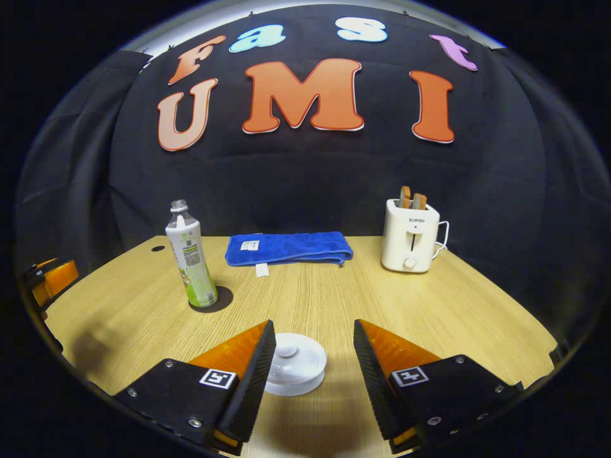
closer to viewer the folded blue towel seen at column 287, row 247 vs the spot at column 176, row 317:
spot at column 176, row 317
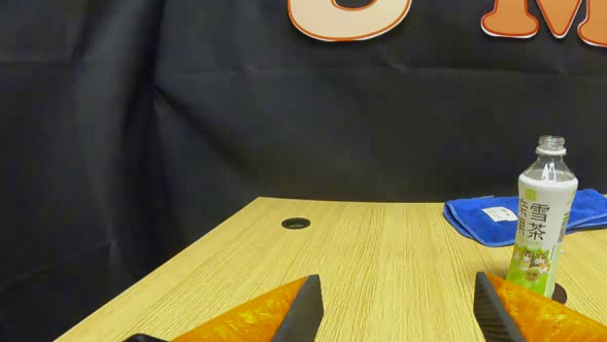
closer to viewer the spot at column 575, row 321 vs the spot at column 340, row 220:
spot at column 575, row 321
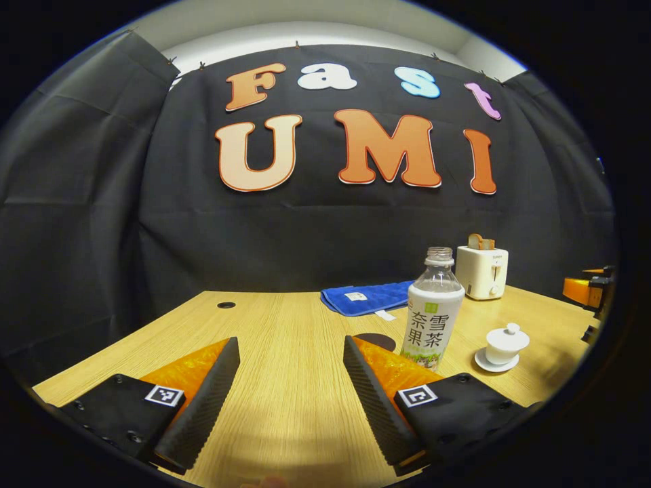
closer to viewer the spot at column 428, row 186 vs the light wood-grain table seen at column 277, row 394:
light wood-grain table seen at column 277, row 394
